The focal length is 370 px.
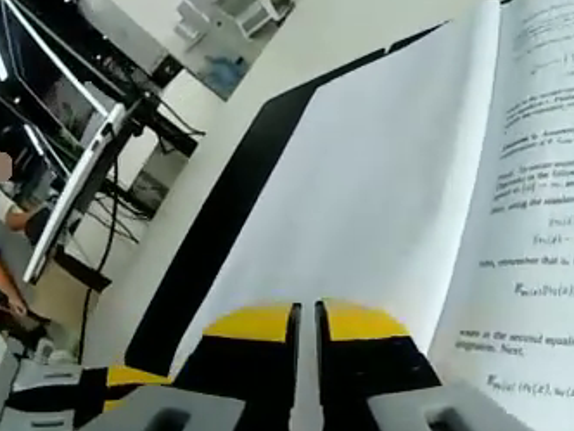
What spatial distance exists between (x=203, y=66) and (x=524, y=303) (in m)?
4.176

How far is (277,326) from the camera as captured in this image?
10.0 cm

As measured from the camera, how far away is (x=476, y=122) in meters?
0.137

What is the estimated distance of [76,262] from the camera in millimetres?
1549

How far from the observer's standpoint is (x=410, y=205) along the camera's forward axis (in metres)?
0.147

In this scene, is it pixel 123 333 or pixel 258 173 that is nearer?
pixel 258 173

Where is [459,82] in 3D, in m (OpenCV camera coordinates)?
(0.086, -0.063, 0.158)

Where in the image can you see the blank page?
[372, 191]

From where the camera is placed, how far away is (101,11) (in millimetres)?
3636

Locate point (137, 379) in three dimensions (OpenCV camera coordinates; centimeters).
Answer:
(-9.8, 11.3, 21.1)

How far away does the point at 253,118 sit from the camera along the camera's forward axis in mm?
417

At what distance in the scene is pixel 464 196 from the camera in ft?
0.409

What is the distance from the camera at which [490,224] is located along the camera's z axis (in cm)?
11.0

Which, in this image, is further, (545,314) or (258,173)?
(258,173)

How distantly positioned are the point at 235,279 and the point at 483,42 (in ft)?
0.672

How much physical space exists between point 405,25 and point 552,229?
0.233 metres

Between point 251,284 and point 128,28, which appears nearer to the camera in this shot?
point 251,284

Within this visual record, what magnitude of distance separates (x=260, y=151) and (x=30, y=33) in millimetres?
356
